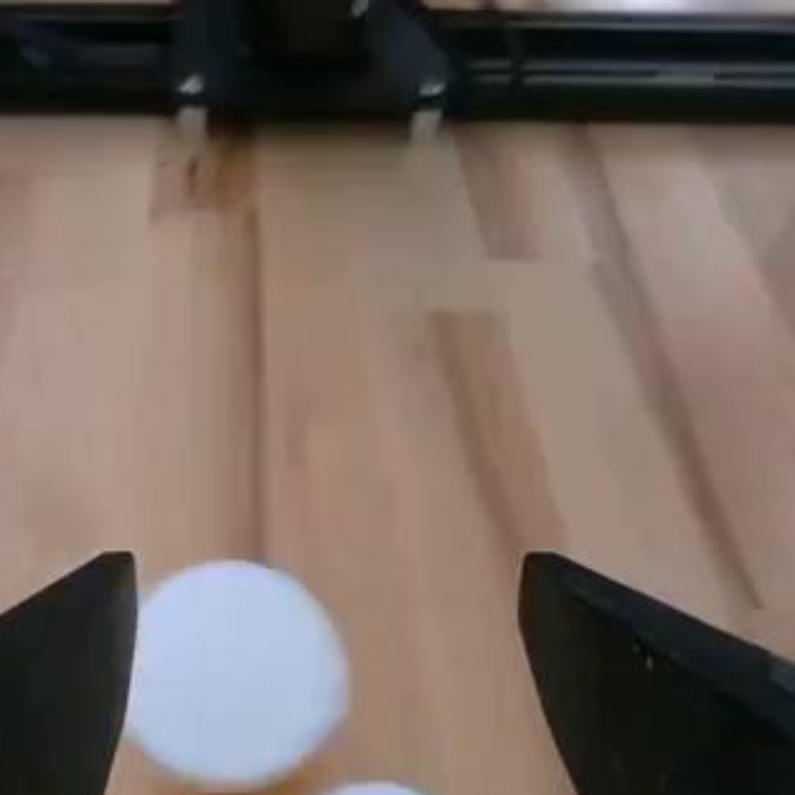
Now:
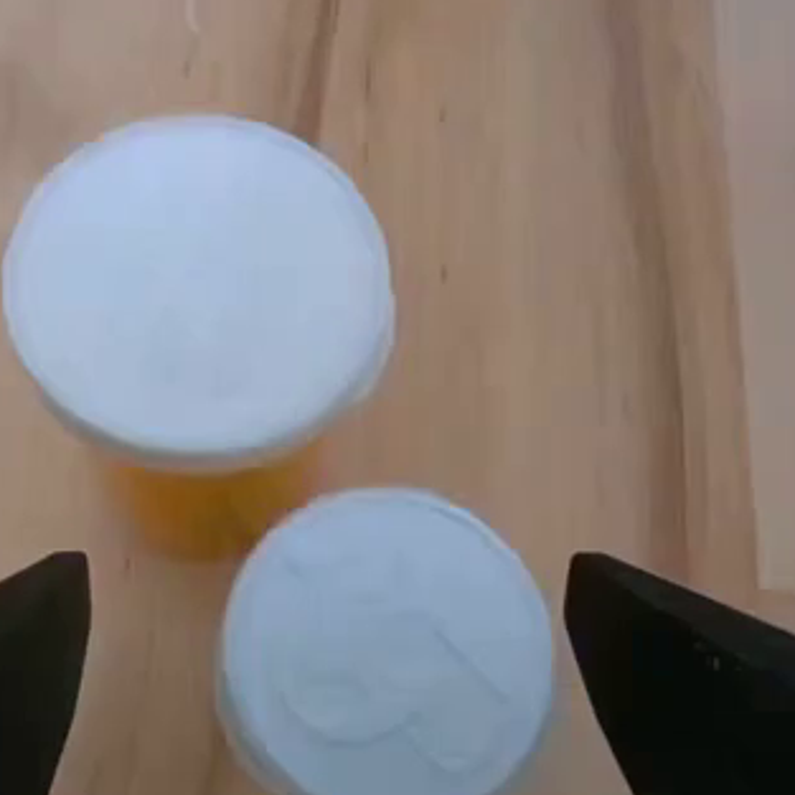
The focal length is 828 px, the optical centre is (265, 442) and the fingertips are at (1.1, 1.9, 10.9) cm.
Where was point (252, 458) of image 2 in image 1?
[274, 780]
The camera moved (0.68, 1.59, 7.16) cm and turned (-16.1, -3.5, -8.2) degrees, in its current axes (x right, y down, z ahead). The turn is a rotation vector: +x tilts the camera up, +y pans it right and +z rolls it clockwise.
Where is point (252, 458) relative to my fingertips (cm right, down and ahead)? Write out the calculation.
In image 1: (274, 780)
Lens distortion: small
Corrected for the turn = (274, 780) rotated by (16.1, 3.5, 8.2) degrees = (293, 533)
Parallax in y = 533 - 458 = 75 px
Pixels from centre = 533 - 442 = 91 px
Depth = (focal length × move down - pixels from centre × move ahead) / parallax = (828 × 1.59 - 91 × 7.16) / 75 = (1316.52 - 651.56) / 75 = 664.96 / 75 = 8.9 cm
Right of the camera = (x - centre x) × depth / focal length = (252 - 265) × 8.9 / 828 = -0.1 cm
Down from the camera = (y - centre y) × depth / focal length = (458 - 442) × 8.9 / 828 = 0.2 cm
From the fingertips = (right, down, depth) - fingertips = (-0.1, 0.2, 8.9) - (1.1, 1.9, 10.9) = (-1.2, -1.7, -2.0) cm
Between the fingers? no
